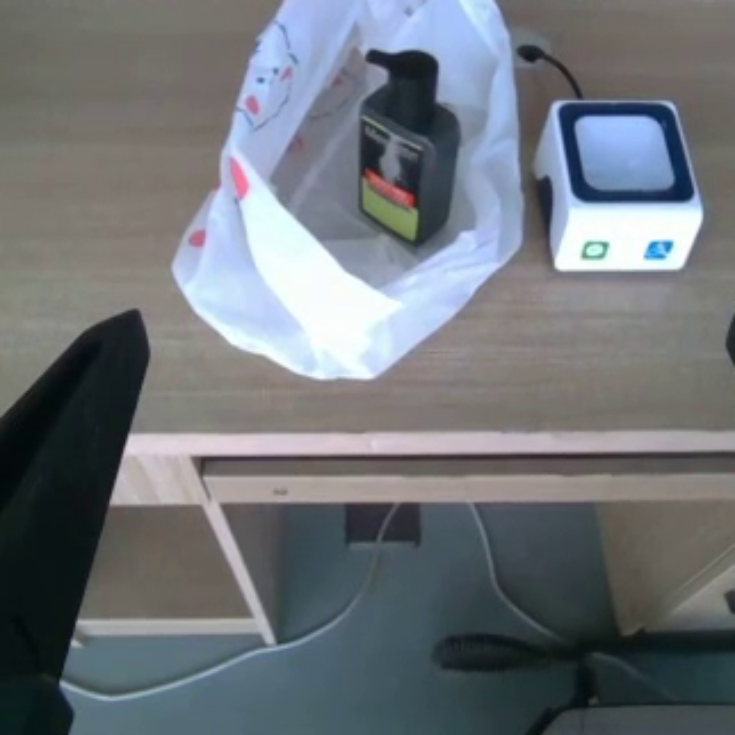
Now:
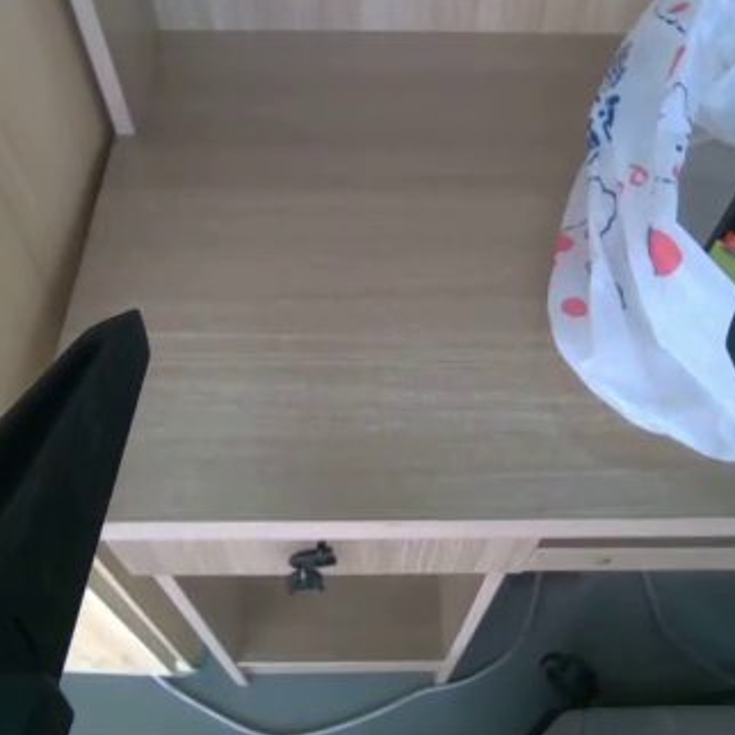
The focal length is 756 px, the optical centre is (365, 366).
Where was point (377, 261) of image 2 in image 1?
[58, 204]
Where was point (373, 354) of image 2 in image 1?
[27, 288]
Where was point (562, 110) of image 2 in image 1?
hidden
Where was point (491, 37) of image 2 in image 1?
[234, 0]
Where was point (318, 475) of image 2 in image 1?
out of view
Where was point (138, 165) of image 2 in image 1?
out of view
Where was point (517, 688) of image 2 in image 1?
[345, 647]
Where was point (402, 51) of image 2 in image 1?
[144, 14]
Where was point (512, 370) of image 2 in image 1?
[154, 301]
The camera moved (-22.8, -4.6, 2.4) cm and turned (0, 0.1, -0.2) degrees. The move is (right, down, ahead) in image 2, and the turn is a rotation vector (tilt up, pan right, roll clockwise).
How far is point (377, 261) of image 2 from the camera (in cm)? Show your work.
Same point in image 1: (58, 204)
Lens distortion: small
With the camera's turn undone = (58, 204) rotated by (0, -0.1, 0.2) degrees = (57, 203)
Shift in x = 57 - 377 = -320 px
Pixels from centre = 57 - 365 = -308 px
Depth = (focal length * move right - pixels from centre * move ahead) / shift = (756 * (-22.8) - (-308) * 2.4) / (-320) = (-17236.8 - (-739.2)) / (-320) = -16497.6 / (-320) = 51.6 cm
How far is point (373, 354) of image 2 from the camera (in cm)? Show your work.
Same point in image 1: (27, 288)
Lens distortion: small
With the camera's turn undone = (27, 288) rotated by (0, -0.1, 0.2) degrees = (26, 287)
Shift in x = 26 - 373 = -347 px
Pixels from centre = 26 - 365 = -339 px
Depth = (focal length * move right - pixels from centre * move ahead) / shift = (756 * (-22.8) - (-339) * 2.4) / (-347) = (-17236.8 - (-813.6)) / (-347) = -16423.2 / (-347) = 47.3 cm
